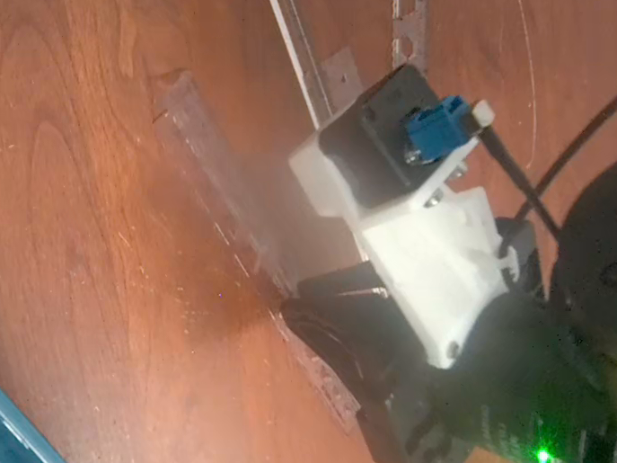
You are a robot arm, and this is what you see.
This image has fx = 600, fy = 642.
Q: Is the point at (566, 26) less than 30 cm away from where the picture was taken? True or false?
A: false
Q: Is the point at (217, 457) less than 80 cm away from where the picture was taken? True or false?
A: true
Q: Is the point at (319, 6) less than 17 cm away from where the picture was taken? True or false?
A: false
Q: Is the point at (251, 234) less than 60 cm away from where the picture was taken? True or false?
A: true
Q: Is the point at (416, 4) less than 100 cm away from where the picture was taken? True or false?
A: true
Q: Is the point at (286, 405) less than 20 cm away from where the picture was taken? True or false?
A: false
